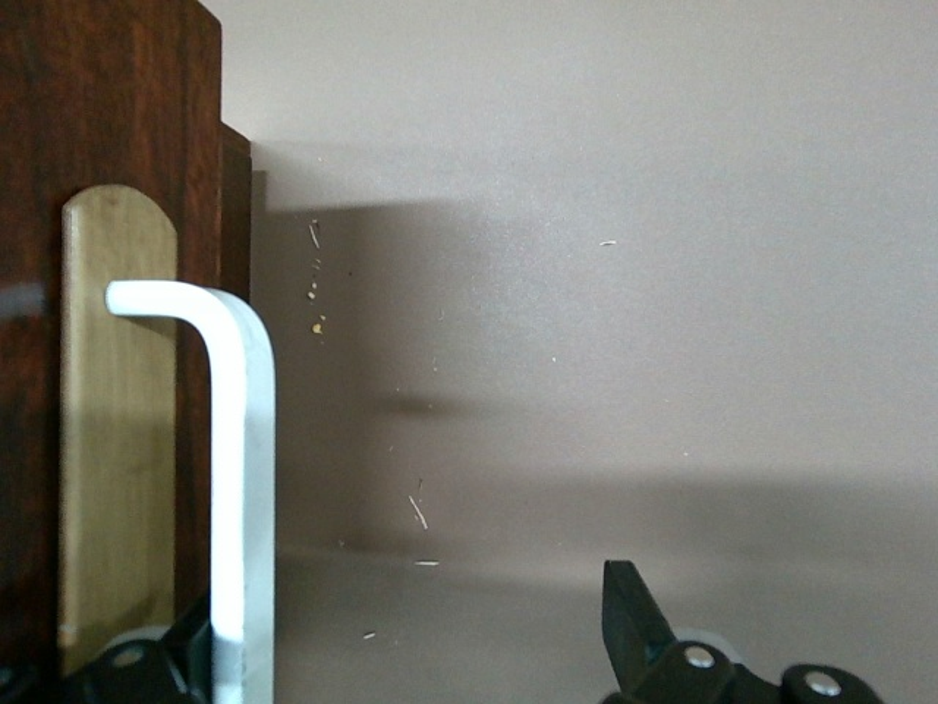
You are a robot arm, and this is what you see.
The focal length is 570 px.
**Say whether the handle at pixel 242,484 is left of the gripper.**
yes

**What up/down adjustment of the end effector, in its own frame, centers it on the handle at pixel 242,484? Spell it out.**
forty-one millimetres up

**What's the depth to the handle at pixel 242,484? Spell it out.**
one hundred thirteen millimetres

